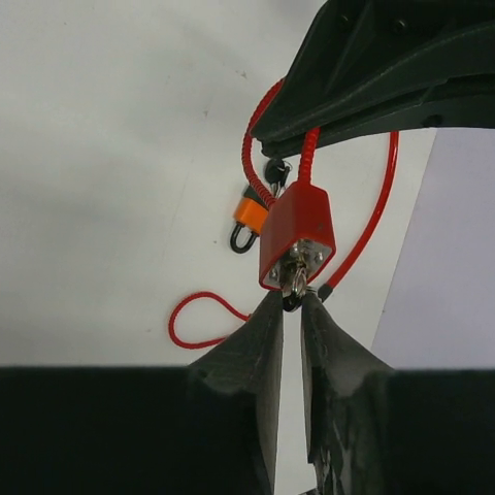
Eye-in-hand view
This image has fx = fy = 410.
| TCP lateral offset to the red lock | right: 0.002 m |
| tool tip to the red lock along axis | 0.010 m |
